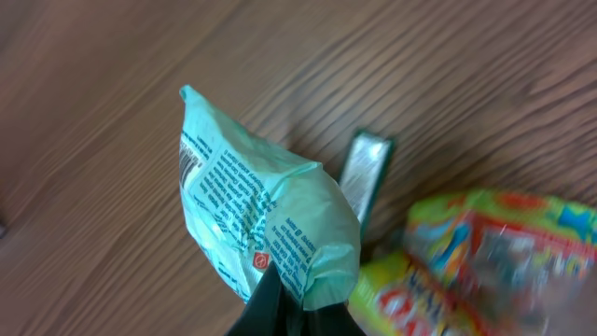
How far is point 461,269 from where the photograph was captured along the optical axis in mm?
200

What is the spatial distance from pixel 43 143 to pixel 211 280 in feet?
0.774

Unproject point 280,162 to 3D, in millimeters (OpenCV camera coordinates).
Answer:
(-5, -1, 98)

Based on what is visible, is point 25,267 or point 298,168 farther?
point 25,267

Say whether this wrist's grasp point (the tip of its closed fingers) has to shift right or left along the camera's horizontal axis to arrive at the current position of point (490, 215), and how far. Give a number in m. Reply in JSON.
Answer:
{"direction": "right", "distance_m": 0.119}

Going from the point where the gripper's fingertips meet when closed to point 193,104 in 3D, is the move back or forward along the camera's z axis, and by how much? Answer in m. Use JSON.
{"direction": "forward", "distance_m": 0.021}

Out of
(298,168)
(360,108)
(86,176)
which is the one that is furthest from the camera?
(86,176)

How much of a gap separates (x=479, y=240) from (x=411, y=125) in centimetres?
9.2

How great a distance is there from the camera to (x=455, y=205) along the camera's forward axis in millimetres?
191

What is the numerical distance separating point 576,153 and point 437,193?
0.093 m

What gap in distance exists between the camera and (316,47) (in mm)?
246

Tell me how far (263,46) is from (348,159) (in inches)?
4.87

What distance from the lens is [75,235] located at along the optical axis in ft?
1.029

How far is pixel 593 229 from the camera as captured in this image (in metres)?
0.176

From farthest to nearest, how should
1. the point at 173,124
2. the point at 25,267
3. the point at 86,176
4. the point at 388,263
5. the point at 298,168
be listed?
the point at 25,267 > the point at 86,176 > the point at 173,124 > the point at 388,263 > the point at 298,168

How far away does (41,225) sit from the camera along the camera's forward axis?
1.063 feet

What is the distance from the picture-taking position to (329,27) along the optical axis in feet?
0.799

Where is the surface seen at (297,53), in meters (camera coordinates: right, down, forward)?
(0.001, -0.094, 0.250)

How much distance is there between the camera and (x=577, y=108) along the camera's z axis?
203 millimetres

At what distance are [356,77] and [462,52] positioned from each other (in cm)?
7.7

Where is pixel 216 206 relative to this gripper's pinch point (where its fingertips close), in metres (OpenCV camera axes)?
(-0.026, -0.022, 0.004)

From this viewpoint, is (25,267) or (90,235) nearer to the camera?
(90,235)

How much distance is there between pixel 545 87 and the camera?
20.8 cm

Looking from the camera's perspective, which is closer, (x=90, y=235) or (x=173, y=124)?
(x=173, y=124)

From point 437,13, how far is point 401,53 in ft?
0.123

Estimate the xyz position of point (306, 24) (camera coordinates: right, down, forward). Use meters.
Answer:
(0.009, -0.117, 0.248)

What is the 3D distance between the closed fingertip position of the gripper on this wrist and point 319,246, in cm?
2.3
